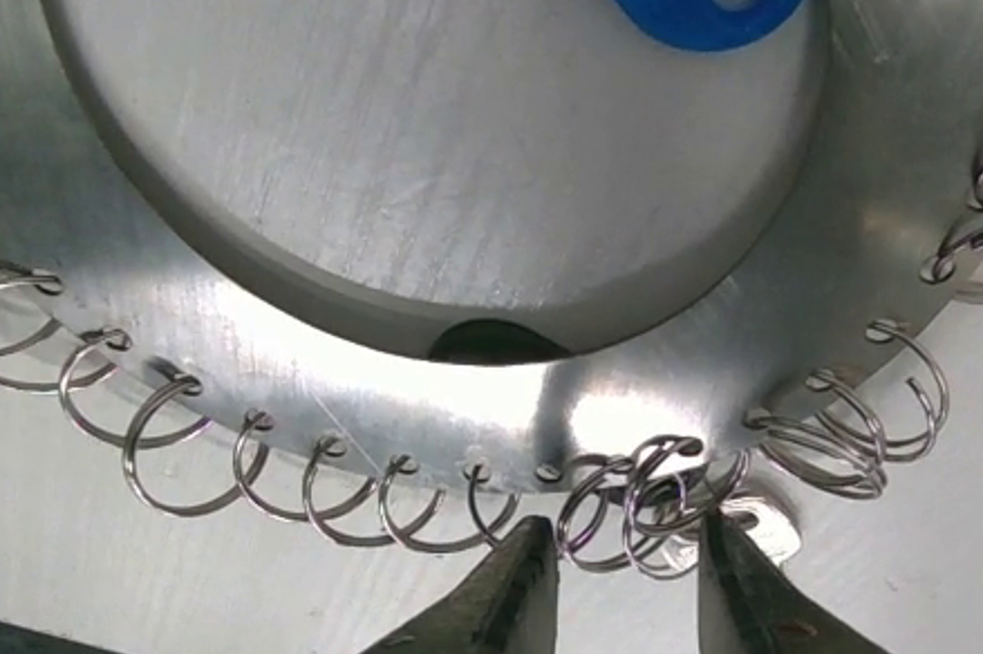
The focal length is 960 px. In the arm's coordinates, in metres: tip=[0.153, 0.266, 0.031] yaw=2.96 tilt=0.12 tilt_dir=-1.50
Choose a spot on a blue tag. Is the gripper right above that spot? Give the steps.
Blue tag: at (719, 5)
Spot straight below the gripper: (615, 472)
Gap right in the picture ≈ 0.012 m
Gap up in the picture ≈ 0.075 m
Picture right, in the arm's axes = (cos(yaw), sin(yaw)) = (cos(2.96), sin(2.96)) = (-0.984, 0.181)
Picture up, in the arm's axes = (-sin(yaw), cos(yaw)) = (-0.181, -0.984)
Move = gap right × picture right + gap up × picture up = 0.012 × (-0.984, 0.181) + 0.075 × (-0.181, -0.984) = (-0.025, -0.072) m
Goal = tip + move = (0.153, 0.266) + (-0.025, -0.072) = (0.128, 0.194) m
Length of the move = √((-0.025)² + (-0.072)²) = 0.076 m
Lined up (within 0.02 m)? 0.076 ≥ 0.02, so no
